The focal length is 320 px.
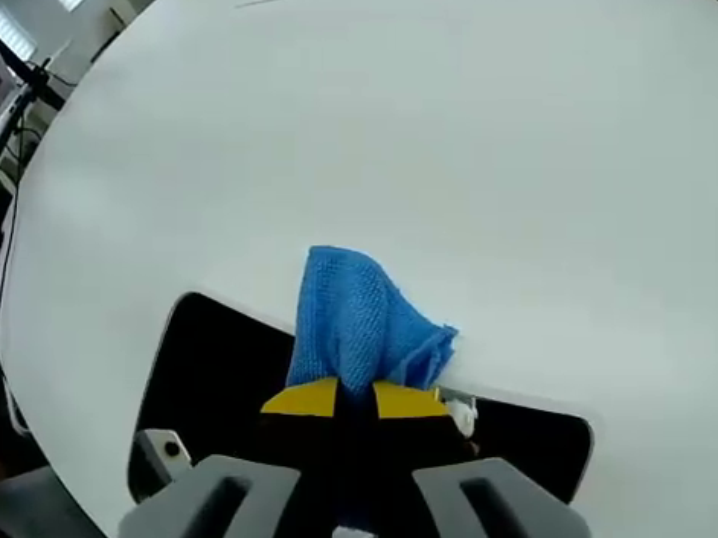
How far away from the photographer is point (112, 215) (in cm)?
21.2

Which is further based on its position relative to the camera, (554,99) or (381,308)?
(554,99)

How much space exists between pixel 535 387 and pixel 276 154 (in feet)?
0.647

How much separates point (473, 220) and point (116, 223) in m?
0.263

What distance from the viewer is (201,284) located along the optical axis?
172mm

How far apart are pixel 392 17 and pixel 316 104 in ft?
0.423

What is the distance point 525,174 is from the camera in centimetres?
15.6

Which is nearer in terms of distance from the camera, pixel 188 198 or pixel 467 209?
pixel 467 209

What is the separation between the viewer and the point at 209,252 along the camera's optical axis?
178 mm

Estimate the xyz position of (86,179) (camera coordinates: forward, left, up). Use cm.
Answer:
(24.4, 29.6, 9.0)

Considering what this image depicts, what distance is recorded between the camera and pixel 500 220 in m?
0.152

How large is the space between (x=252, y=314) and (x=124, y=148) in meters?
0.240

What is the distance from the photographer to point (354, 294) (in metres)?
0.118

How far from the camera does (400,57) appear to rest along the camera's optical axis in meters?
0.201

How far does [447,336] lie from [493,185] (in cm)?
8.9

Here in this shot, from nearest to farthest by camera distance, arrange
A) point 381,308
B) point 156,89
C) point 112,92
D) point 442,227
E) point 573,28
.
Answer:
1. point 381,308
2. point 442,227
3. point 573,28
4. point 156,89
5. point 112,92

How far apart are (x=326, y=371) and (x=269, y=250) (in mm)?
82

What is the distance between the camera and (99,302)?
0.187 meters

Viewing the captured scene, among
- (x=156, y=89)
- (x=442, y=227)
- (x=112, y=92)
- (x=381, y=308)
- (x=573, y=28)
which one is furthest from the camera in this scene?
(x=112, y=92)

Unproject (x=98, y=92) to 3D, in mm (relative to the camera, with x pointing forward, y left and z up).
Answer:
(326, 418, 275)

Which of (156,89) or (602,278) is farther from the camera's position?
(156,89)

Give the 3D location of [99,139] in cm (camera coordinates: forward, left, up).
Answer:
(26.4, 30.6, 14.6)

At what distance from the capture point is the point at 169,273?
0.180 meters
